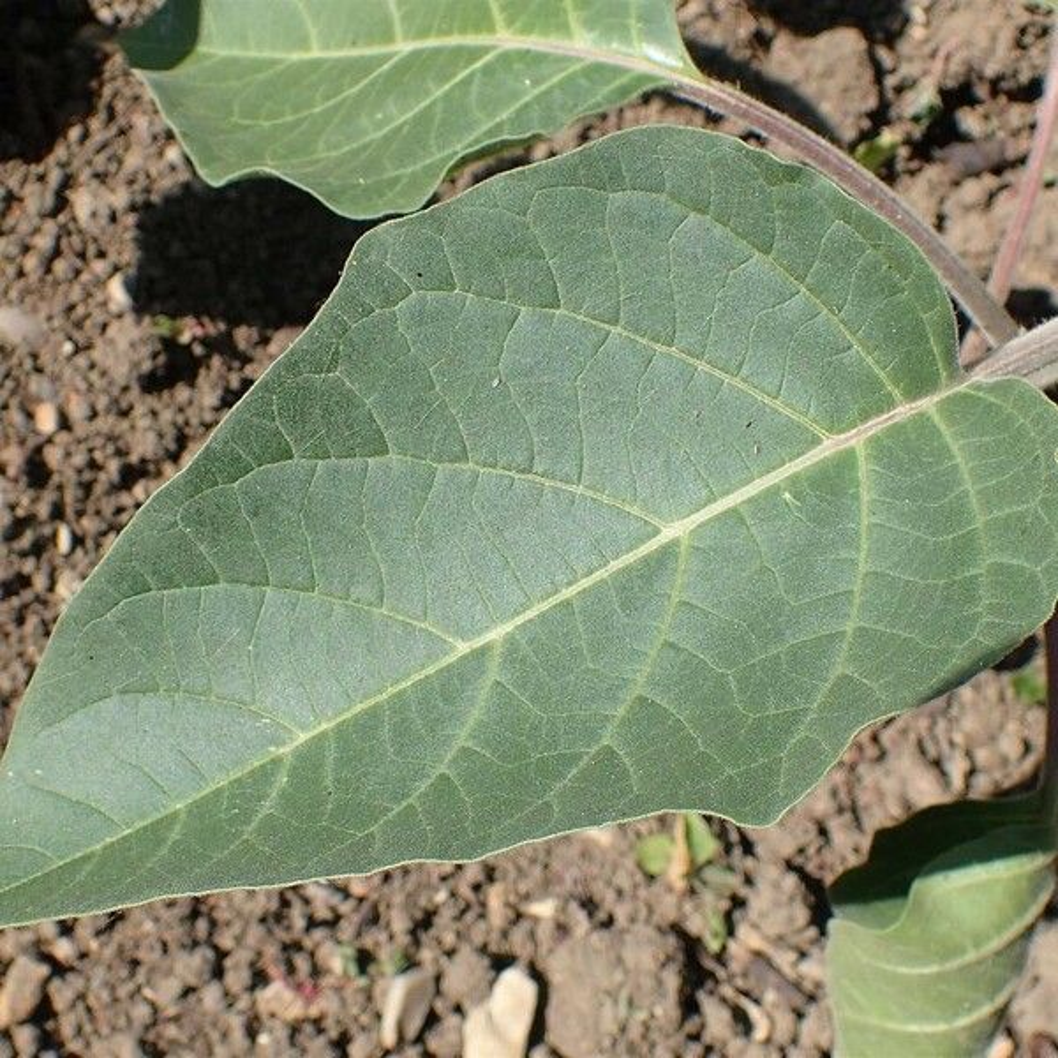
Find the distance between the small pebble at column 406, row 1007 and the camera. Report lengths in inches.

12.5

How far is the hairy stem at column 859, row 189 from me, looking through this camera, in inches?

11.0

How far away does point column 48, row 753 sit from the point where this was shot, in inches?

8.8

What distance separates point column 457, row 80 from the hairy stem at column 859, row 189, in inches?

2.2

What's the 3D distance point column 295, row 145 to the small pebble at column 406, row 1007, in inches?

5.0

